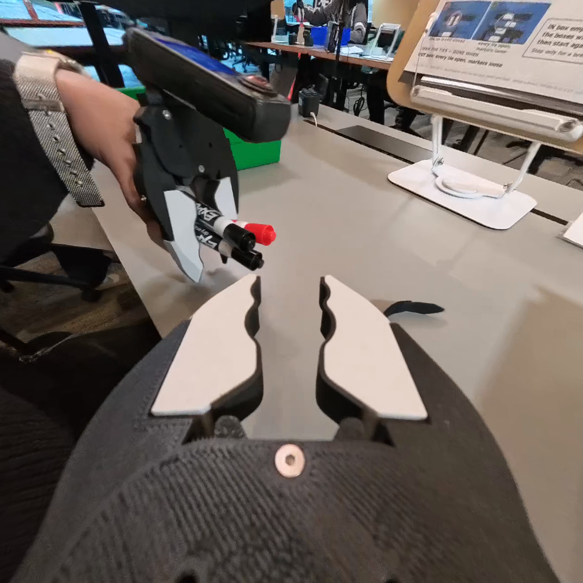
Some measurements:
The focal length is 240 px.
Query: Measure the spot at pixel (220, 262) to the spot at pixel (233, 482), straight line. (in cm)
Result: 28.7 cm
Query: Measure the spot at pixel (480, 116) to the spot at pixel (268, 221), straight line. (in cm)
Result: 31.5 cm
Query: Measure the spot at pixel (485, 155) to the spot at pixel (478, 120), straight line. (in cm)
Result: 286.3 cm
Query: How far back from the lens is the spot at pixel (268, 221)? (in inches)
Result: 14.7 in
